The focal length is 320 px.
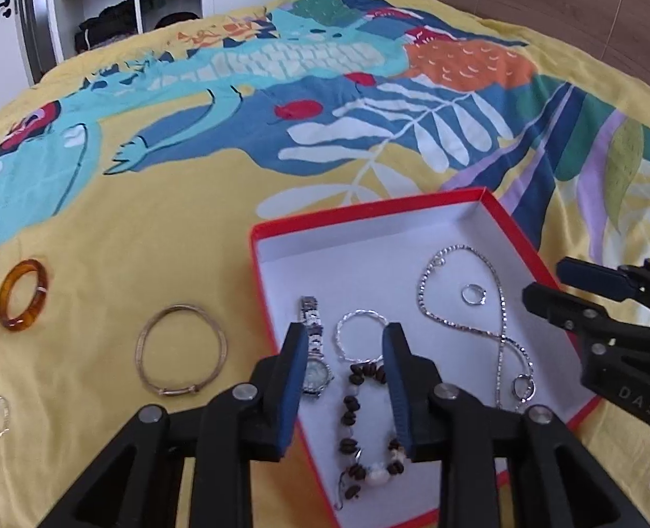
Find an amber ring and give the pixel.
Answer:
(23, 294)

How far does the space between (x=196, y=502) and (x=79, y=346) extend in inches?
8.84

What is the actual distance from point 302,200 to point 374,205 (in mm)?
73

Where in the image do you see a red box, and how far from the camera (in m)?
(499,210), 0.240 m

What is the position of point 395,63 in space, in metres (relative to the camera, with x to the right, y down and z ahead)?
(0.126, -0.371, 0.496)

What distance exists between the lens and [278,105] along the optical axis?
383 mm

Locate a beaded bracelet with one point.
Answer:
(368, 433)

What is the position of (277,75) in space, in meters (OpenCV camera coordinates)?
(-0.081, -0.301, 0.443)

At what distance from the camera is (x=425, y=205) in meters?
0.246

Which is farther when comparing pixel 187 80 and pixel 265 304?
pixel 187 80

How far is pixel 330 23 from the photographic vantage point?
0.670 metres

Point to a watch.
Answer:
(314, 356)

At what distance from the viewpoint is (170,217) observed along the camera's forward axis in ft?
0.856

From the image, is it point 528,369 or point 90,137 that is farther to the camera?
point 90,137

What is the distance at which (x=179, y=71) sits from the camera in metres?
0.472

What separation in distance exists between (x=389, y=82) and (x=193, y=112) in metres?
0.304

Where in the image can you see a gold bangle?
(181, 349)

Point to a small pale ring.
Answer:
(0,415)

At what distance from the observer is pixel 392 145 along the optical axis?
32.8cm

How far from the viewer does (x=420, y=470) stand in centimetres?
15.6

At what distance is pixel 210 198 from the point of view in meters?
0.274

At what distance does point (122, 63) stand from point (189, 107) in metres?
0.413
